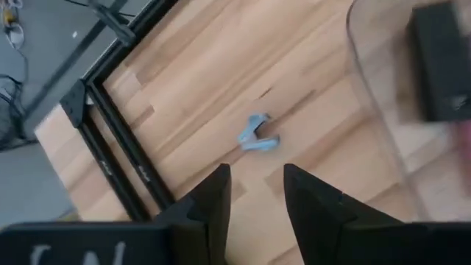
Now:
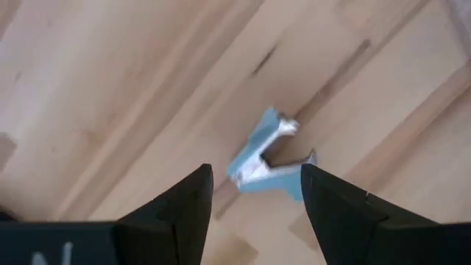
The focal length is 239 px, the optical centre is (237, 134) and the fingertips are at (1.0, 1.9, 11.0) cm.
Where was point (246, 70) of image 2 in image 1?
[256, 96]
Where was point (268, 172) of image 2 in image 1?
[257, 141]
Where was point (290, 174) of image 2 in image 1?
[268, 144]
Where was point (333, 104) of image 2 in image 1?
[294, 116]
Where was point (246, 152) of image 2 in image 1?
[248, 129]
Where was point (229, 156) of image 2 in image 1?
[241, 131]
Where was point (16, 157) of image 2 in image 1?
[152, 116]
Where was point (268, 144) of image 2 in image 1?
[258, 126]
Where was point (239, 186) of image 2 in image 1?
[242, 146]
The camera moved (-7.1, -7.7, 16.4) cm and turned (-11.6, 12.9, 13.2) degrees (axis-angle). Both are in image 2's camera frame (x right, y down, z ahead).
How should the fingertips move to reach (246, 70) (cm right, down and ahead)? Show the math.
In image 1: (256, 96)
Lens distortion: small
With the camera's turn undone = (256, 96) rotated by (11.6, -12.9, -13.2) degrees = (186, 46)
Parallax in x = 186 − 246 = -60 px
Pixels from centre = 186 − 237 = -51 px
Depth = (focal length × move right − pixels from centre × move ahead) ÷ parallax = (239 × (-7.1) − (-51) × 16.4) ÷ (-60) = (-1696.9 − (-836.4)) ÷ (-60) = -860.5 ÷ (-60) = 14.3 cm
Right of the camera = (x − centre x) × depth ÷ focal length = (246 − 237) × 14.3 ÷ 239 = 0.5 cm
Down from the camera = (y − centre y) × depth ÷ focal length = (70 − 134) × 14.3 ÷ 239 = -3.8 cm
From the fingertips = (right, down, depth) − fingertips = (0.5, -3.8, 14.3) − (1.0, 1.9, 11.0) = (-0.5, -5.7, 3.3) cm
Between the fingers? no
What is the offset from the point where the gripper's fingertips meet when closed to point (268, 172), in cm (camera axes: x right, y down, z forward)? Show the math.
In image 1: (257, 141)
Lens distortion: small
With the camera's turn undone = (257, 141) rotated by (11.6, -12.9, -13.2) degrees = (199, 94)
Parallax in y = 94 − 172 = -78 px
Pixels from centre = 94 − 134 = -40 px
Depth = (focal length × move down − pixels from centre × move ahead) ÷ parallax = (239 × (-7.7) − (-40) × 16.4) ÷ (-78) = (-1840.3 − (-656)) ÷ (-78) = -1184.3 ÷ (-78) = 15.2 cm
Right of the camera = (x − centre x) × depth ÷ focal length = (268 − 237) × 15.2 ÷ 239 = 2.0 cm
Down from the camera = (y − centre y) × depth ÷ focal length = (172 − 134) × 15.2 ÷ 239 = 2.4 cm
From the fingertips = (right, down, depth) − fingertips = (2.0, 2.4, 15.2) − (1.0, 1.9, 11.0) = (1.0, 0.5, 4.2) cm
Between the fingers? no
